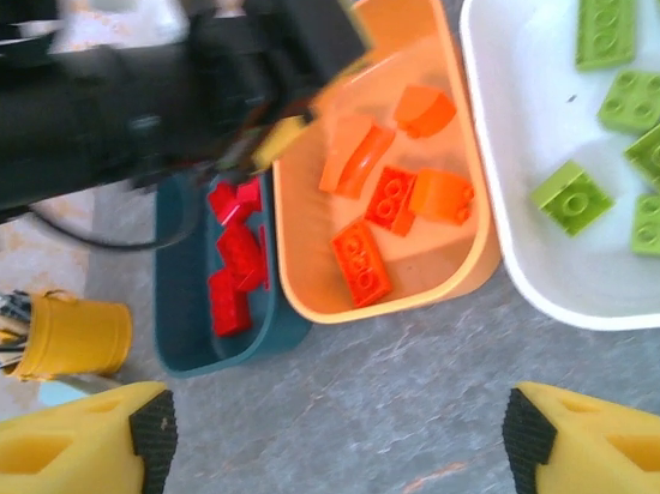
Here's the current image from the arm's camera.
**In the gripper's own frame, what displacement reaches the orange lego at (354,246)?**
right: 1.4 cm, down: 11.0 cm and forward: 27.1 cm

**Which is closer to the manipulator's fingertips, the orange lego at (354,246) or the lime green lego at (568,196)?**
lime green lego

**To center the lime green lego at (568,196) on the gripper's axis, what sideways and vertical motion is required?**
right: 13.5 cm and down: 3.1 cm

